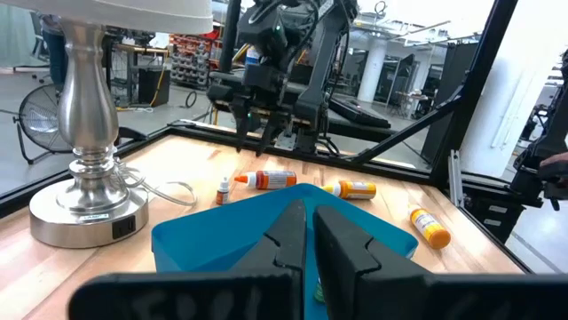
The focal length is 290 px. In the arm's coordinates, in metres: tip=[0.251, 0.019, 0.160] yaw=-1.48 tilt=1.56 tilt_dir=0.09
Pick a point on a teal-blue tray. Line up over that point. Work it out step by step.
Teal-blue tray: pixel (201, 241)
Where the gripper would land: below the picture
Gap right in the picture ≈ -0.081 m
Gap up in the picture ≈ 0.184 m
Picture right, in the arm's axes = (cos(yaw), sin(yaw)) = (cos(-1.48), sin(-1.48)) = (0.091, -0.996)
Picture up, in the arm's axes = (-sin(yaw), cos(yaw)) = (0.996, 0.091)
Move = gap right × picture right + gap up × picture up = -0.081 × (0.091, -0.996) + 0.184 × (0.996, 0.091) = (0.176, 0.097) m
Target = tip + move = (0.251, 0.019) + (0.176, 0.097) = (0.427, 0.116) m
Distance to move = √(0.176² + 0.097²) = 0.201 m
Lined up to begin with (within 0.02 m)? 0.201 ≥ 0.02, so no
